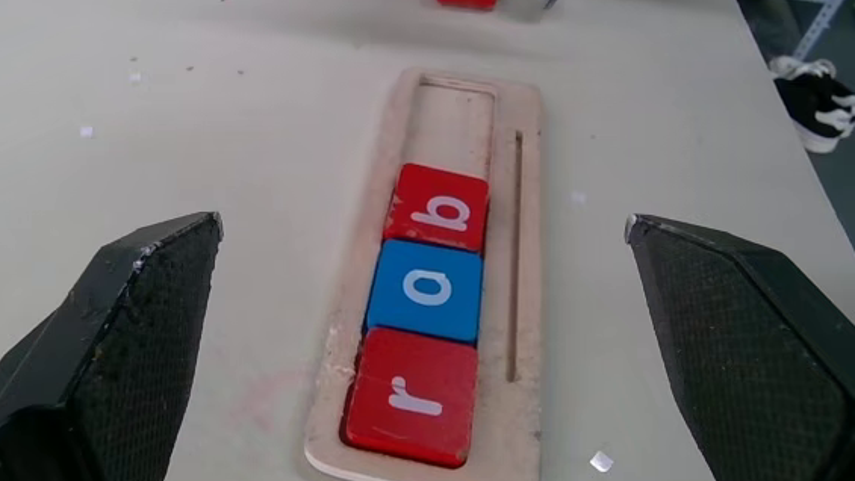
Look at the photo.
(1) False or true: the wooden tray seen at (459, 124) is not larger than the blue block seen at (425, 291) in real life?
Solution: False
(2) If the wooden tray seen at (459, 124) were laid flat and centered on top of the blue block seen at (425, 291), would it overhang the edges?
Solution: Yes
